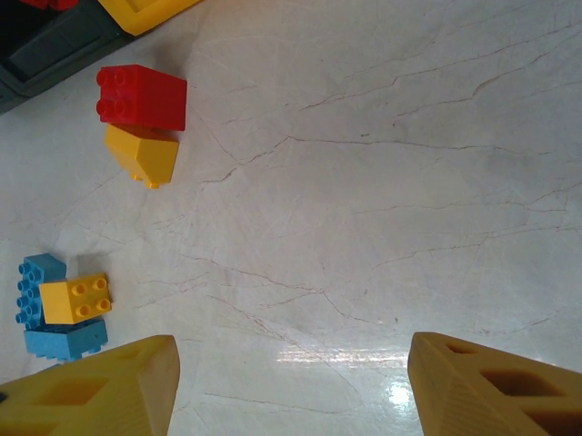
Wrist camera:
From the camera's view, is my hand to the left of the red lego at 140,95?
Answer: No
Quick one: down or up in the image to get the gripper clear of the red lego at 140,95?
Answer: down
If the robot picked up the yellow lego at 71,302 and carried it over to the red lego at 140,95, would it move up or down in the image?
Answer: up
